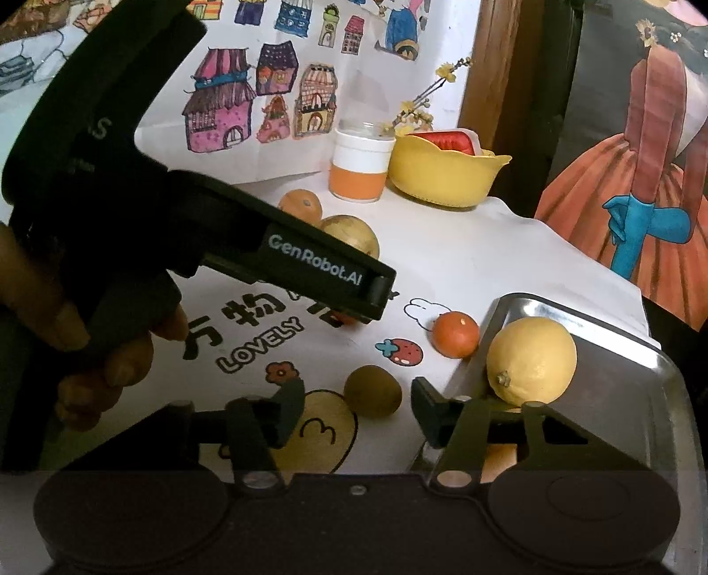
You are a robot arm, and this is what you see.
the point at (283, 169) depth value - 0.378m
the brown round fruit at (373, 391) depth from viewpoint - 0.160m
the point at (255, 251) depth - 0.092m
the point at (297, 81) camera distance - 0.318m
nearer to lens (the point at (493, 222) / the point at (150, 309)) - the point at (150, 309)
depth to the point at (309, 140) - 0.386m
